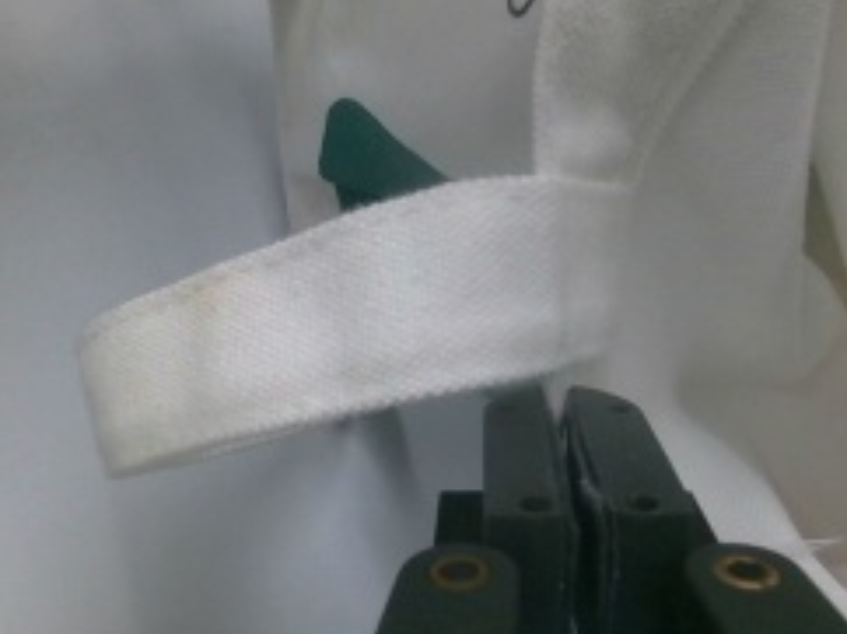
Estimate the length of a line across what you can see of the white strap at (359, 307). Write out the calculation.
Real size ≈ 2.1 cm
Endpoints: (339, 222), (384, 409)
Size in the image = sqrt((384 - 339)^2 + (409 - 222)^2) = 192 px
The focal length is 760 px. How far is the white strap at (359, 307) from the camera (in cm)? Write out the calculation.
Distance = focal length * real size / size in the image = 760 * 2.1 / 192 = 8.3 cm
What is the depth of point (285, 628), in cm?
19.8
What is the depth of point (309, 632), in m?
0.198
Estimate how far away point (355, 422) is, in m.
0.232
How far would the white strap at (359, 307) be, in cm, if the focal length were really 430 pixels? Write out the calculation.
Distance = focal length * real size / size in the image = 430 * 2.1 / 192 = 4.7 cm
